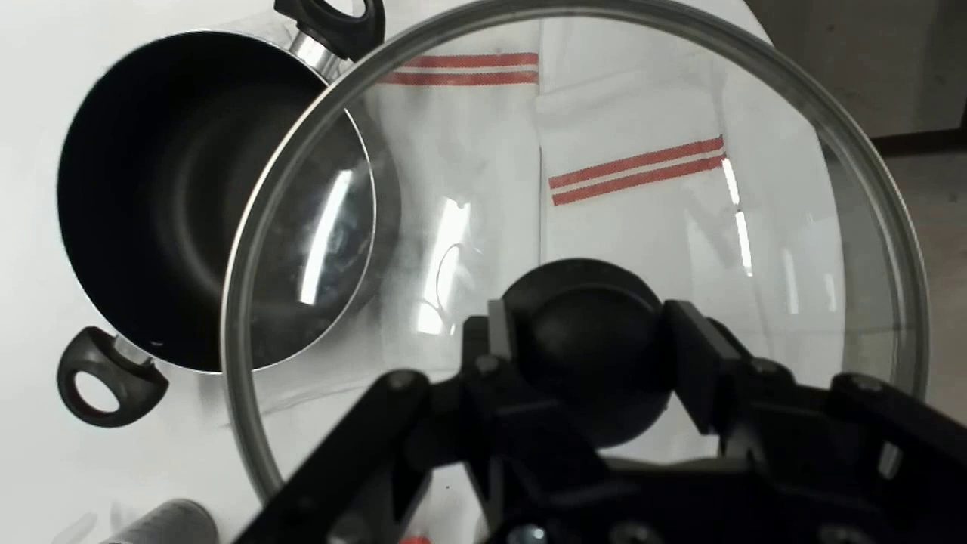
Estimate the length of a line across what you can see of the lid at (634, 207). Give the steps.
True span: about 23.0 cm
Opposite edges: (229, 271), (884, 168)
Span in pixels = sqrt((884 - 229)^2 + (271 - 168)^2) = 663 px
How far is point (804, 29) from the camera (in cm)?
115.3
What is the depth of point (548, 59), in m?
0.453
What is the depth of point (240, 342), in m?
0.204
